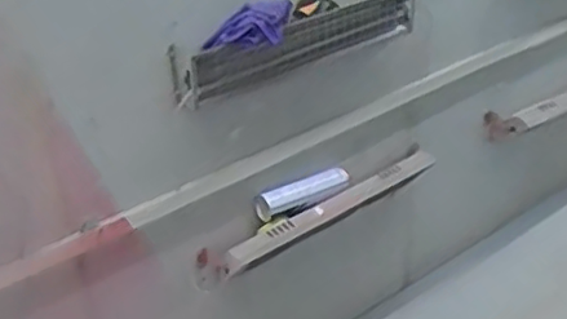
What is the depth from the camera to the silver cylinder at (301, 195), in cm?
180.0
